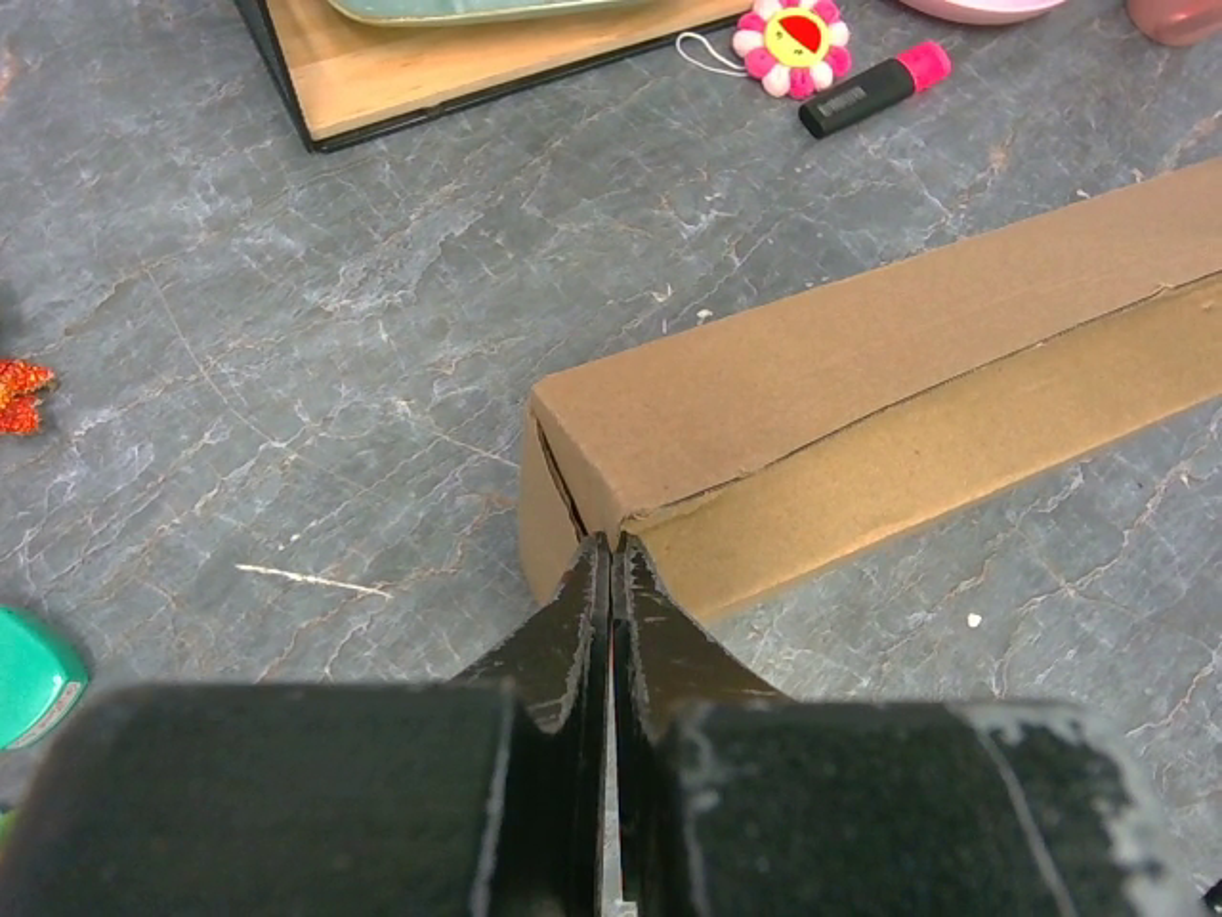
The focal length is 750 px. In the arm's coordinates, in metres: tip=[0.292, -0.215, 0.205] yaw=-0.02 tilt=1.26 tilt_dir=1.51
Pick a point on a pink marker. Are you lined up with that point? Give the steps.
Pink marker: pixel (881, 86)
Where the gripper would land, going straight down: (563, 663)
Gap right in the image ≈ 0.180 m
Gap up in the image ≈ 0.334 m
Image right, in the arm's axes = (cos(yaw), sin(yaw)) = (cos(-0.02), sin(-0.02)) = (1.000, -0.020)
Image up, in the arm's axes = (-sin(yaw), cos(yaw)) = (0.020, 1.000)
Move = gap right · image right + gap up · image up = 0.180 · (1.000, -0.020) + 0.334 · (0.020, 1.000) = (0.187, 0.330) m
Target = tip + move = (0.292, -0.215) + (0.187, 0.330) = (0.479, 0.115) m
Length of the move = √(0.187² + 0.330²) = 0.379 m
Lined up (within 0.02 m)? 0.379 ≥ 0.02, so no
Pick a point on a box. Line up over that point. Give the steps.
Box: pixel (787, 434)
Where the gripper would land, going straight down: (563, 663)
Gap right in the image ≈ 0.037 m
Gap up in the image ≈ 0.028 m
Image right, in the arm's axes = (cos(yaw), sin(yaw)) = (cos(-0.02), sin(-0.02)) = (1.000, -0.020)
Image up, in the arm's axes = (-sin(yaw), cos(yaw)) = (0.020, 1.000)
Move = gap right · image right + gap up · image up = 0.037 · (1.000, -0.020) + 0.028 · (0.020, 1.000) = (0.038, 0.027) m
Target = tip + move = (0.292, -0.215) + (0.038, 0.027) = (0.330, -0.188) m
Length of the move = √(0.038² + 0.027²) = 0.047 m
Already lined up (within 0.02 m)? 0.047 ≥ 0.02, so no
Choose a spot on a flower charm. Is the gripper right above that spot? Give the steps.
Flower charm: pixel (791, 42)
Where the gripper would land, going straight down: (563, 663)
Gap right in the image ≈ 0.126 m
Gap up in the image ≈ 0.358 m
Image right, in the arm's axes = (cos(yaw), sin(yaw)) = (cos(-0.02), sin(-0.02)) = (1.000, -0.020)
Image up, in the arm's axes = (-sin(yaw), cos(yaw)) = (0.020, 1.000)
Move = gap right · image right + gap up · image up = 0.126 · (1.000, -0.020) + 0.358 · (0.020, 1.000) = (0.133, 0.355) m
Target = tip + move = (0.292, -0.215) + (0.133, 0.355) = (0.425, 0.140) m
Length of the move = √(0.133² + 0.355²) = 0.379 m
Lined up (within 0.02 m)? 0.379 ≥ 0.02, so no
